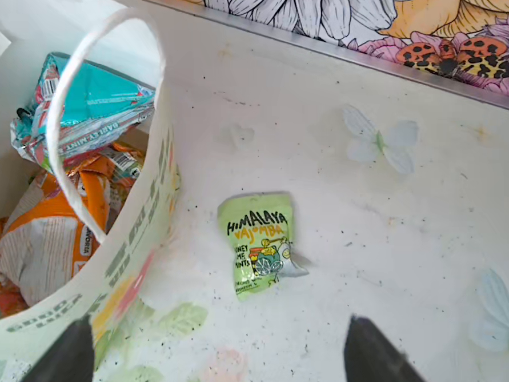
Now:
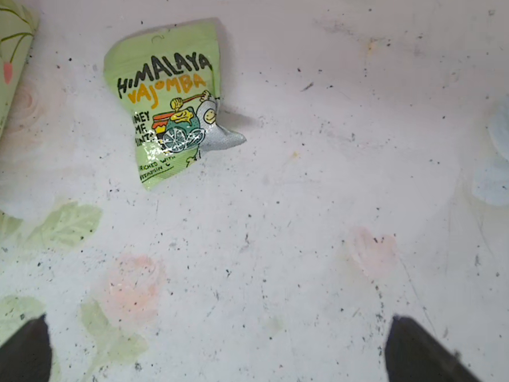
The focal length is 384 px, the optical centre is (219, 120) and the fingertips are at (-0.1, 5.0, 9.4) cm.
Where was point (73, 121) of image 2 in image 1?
[194, 247]
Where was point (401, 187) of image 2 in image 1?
[416, 325]
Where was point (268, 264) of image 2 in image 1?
[321, 370]
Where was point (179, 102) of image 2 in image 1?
[267, 242]
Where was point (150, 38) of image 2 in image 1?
[248, 199]
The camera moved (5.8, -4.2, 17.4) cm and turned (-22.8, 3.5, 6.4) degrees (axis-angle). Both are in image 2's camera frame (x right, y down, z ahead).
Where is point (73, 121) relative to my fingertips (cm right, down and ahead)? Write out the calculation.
Same point in image 1: (194, 247)
Lens distortion: small
Corrected for the turn = (194, 247) rotated by (22.8, -3.5, -6.4) degrees = (177, 93)
Parallax in x = 177 - 73 = 104 px
Pixels from centre = 177 - 219 = -42 px
Depth = (focal length × move right - pixels from centre × move ahead) / parallax = (384 × 5.8 - (-42) × 17.4) / 104 = (2227.2 - (-730.8)) / 104 = 2958 / 104 = 28.4 cm
Right of the camera = (x - centre x) × depth / focal length = (73 - 219) × 28.4 / 384 = -10.8 cm
Down from the camera = (y - centre y) × depth / focal length = (121 - 120) × 28.4 / 384 = 0.1 cm
Offset = (right, down, depth) - fingertips = (-10.8, 0.1, 28.4) - (-0.1, 5.0, 9.4) = (-10.7, -4.9, 19.0) cm
Would closing now pinch that exact spot? no
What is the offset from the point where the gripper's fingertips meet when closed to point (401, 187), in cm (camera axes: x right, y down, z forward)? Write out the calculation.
Same point in image 1: (416, 325)
Lens distortion: small, but non-square pixels can throw off triangulation
Estimated depth ≈ 29.1 cm
Right of the camera ≈ 13.8 cm
Down from the camera ≈ 4.7 cm
Offset = (right, down, depth) - fingertips = (13.8, 4.7, 29.1) - (-0.1, 5.0, 9.4) = (13.9, -0.3, 19.7) cm
Would closing now pinch that exact spot? no
